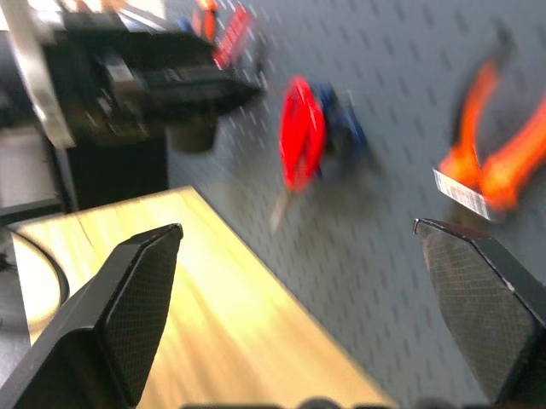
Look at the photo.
camera distance the point at (214, 223) minus the point at (427, 167): 315 millimeters
the point at (200, 364) camera range: 355 millimeters
the point at (434, 390) distance from lens: 295 millimeters
distance from camera to the point at (393, 156): 260 millimeters
farthest of the point at (390, 67) and the point at (270, 358): The point at (270, 358)
